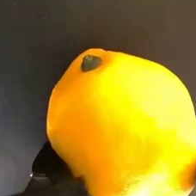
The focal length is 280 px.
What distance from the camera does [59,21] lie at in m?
0.11

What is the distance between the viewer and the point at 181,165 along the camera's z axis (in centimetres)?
8.6

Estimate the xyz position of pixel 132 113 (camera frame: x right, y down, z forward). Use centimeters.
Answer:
(1.0, 0.5, 8.3)

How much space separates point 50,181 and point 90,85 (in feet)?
0.10

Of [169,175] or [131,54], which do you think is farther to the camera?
[131,54]

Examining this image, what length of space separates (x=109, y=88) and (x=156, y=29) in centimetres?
4.7

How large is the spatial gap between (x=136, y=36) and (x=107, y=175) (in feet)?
0.20

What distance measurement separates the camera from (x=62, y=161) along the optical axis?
0.09 metres

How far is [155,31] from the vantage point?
4.64 inches

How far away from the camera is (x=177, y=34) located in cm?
12.0

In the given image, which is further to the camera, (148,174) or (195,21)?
(195,21)

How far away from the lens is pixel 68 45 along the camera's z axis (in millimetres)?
112

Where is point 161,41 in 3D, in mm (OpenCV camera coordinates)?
(28, -24, 120)

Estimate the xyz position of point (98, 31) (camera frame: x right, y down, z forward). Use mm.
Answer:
(1, -26, 113)

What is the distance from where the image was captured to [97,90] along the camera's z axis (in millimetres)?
85

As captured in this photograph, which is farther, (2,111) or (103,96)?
(2,111)

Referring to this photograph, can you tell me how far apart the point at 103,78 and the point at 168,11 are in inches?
2.00

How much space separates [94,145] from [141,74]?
2.6 centimetres

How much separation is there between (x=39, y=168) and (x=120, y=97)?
0.03 m

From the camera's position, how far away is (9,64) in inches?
4.34

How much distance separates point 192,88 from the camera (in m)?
0.13
